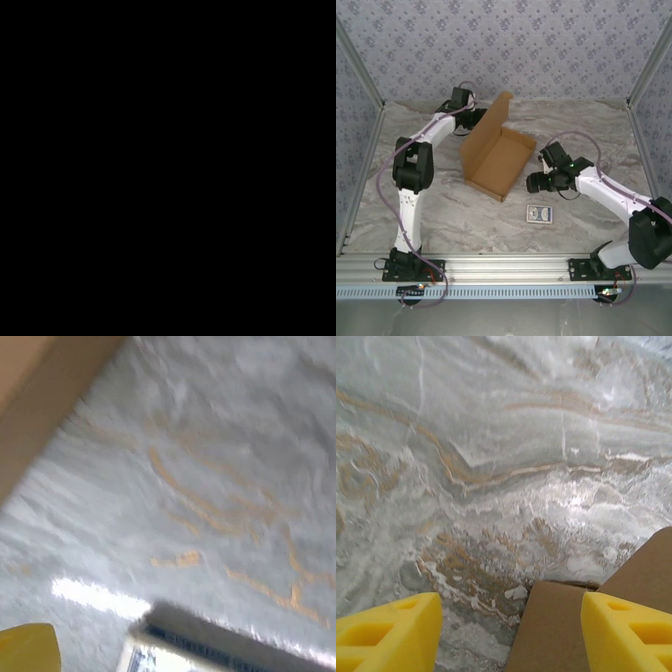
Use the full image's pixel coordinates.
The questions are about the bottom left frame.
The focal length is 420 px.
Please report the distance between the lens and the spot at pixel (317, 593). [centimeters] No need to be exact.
17 centimeters.

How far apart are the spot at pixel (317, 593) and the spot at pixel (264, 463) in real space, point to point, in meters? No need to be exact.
0.06 meters.

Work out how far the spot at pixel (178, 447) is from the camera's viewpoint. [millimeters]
178 millimeters.

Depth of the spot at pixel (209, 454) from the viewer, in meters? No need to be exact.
0.17 meters.

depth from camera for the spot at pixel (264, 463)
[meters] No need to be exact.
0.17 meters.

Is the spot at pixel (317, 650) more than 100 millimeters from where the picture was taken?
Yes.

